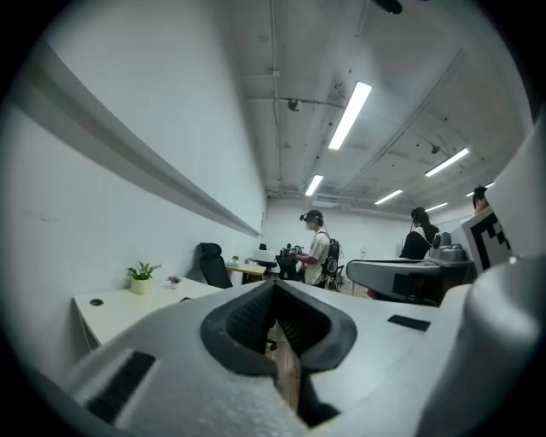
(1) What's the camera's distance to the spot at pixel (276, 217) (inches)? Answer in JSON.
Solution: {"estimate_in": 204.5}
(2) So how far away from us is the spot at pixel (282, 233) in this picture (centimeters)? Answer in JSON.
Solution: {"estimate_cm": 499.5}
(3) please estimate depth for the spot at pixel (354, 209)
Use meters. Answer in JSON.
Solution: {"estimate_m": 4.629}
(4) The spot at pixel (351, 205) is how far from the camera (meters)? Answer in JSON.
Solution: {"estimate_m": 4.591}
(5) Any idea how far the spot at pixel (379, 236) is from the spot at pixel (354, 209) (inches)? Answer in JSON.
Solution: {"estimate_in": 68.1}
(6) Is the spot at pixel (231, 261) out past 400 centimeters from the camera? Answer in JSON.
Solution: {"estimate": false}
